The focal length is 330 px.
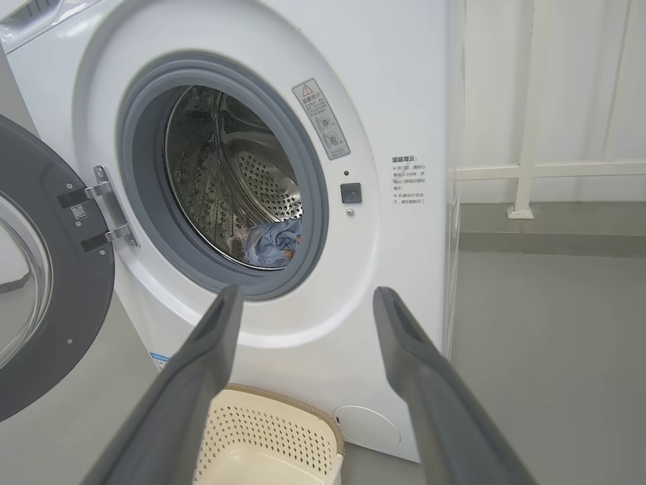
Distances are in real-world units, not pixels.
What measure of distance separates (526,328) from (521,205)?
53.1 centimetres

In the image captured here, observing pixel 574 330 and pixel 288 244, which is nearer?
pixel 288 244

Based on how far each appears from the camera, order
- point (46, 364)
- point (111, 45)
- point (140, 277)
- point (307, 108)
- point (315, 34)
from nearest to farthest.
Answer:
point (315, 34)
point (307, 108)
point (111, 45)
point (46, 364)
point (140, 277)

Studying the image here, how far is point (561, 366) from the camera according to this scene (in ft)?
2.183

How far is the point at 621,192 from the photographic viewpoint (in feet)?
3.754

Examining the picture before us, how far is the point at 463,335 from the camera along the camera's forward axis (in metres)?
0.781

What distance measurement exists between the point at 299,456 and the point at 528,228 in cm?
96.5

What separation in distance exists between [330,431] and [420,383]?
18.11 inches

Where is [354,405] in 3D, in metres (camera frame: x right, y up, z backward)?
(0.047, -0.250, -0.492)

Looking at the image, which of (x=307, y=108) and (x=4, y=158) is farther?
(x=4, y=158)

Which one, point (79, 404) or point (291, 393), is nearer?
point (291, 393)

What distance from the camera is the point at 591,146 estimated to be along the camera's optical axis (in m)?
1.100

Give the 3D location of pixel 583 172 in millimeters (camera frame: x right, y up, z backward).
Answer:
(796, 214, -1069)

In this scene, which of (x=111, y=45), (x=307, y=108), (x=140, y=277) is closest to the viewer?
(x=307, y=108)

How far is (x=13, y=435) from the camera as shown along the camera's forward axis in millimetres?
652

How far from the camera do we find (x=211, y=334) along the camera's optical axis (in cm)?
8.2

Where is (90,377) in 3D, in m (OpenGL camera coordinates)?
(-0.621, -0.359, -0.806)

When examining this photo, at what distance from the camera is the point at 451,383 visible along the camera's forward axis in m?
0.070

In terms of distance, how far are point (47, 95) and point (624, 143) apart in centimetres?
144.0

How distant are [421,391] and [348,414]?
0.496m

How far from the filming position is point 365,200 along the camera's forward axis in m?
0.364

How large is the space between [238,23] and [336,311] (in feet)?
1.116

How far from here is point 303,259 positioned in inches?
16.76
